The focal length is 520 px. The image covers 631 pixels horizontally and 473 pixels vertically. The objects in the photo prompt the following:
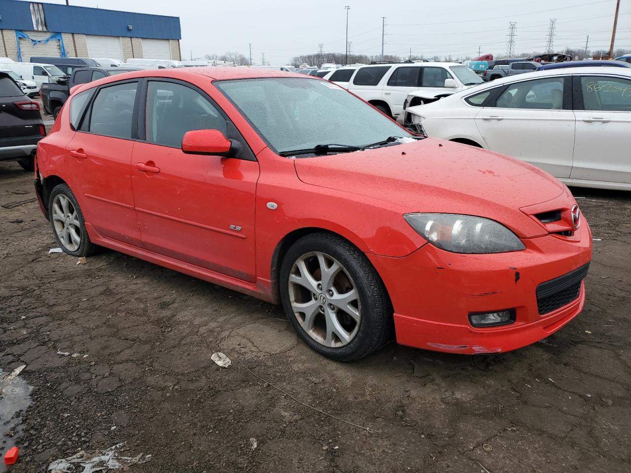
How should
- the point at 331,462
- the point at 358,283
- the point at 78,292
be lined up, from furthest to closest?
1. the point at 78,292
2. the point at 358,283
3. the point at 331,462

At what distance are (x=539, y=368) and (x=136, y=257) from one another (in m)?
3.27

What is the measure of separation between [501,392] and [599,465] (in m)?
0.58

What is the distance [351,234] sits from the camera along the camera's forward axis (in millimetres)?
2678

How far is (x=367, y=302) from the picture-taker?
2688mm

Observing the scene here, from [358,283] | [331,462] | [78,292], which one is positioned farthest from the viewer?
[78,292]

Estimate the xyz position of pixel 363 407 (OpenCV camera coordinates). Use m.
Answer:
(0.24, 0.85, 2.60)

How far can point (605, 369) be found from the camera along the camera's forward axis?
2.85 meters

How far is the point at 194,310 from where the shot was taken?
374 cm

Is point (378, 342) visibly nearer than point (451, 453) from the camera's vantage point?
No

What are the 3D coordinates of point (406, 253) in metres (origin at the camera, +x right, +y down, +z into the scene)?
(0.44, 0.08, 2.52)

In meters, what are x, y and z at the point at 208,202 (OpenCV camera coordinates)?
(-0.69, -0.22, 3.35)

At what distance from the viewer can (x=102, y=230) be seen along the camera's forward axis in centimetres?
438

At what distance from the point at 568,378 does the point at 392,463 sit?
3.90 ft

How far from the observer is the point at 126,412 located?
2.61m

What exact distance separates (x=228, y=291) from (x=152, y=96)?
158 centimetres

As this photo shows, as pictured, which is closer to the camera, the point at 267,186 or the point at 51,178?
the point at 267,186

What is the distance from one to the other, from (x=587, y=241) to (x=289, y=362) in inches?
71.8

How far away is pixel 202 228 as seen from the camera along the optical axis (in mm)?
3453

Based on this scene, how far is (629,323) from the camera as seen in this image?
11.0ft

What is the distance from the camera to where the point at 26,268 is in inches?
183

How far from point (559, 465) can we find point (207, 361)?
189 centimetres
